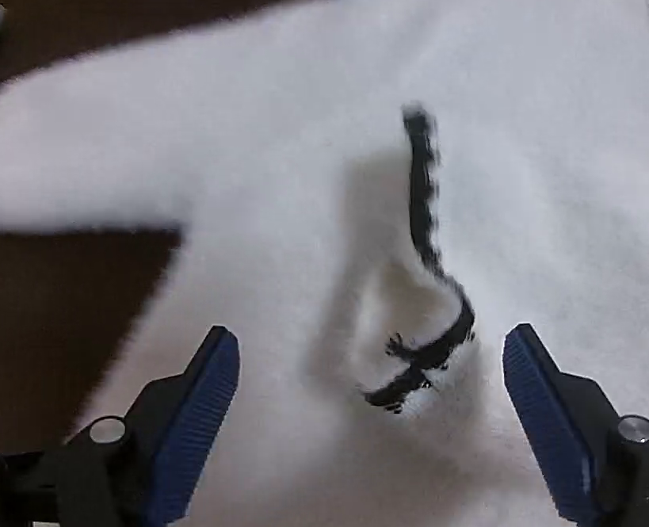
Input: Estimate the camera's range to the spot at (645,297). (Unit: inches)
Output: 6.0
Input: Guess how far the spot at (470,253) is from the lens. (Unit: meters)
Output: 0.181
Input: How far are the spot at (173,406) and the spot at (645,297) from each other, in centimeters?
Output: 16.1
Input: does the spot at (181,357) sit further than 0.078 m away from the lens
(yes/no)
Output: Yes
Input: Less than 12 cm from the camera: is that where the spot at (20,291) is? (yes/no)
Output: No
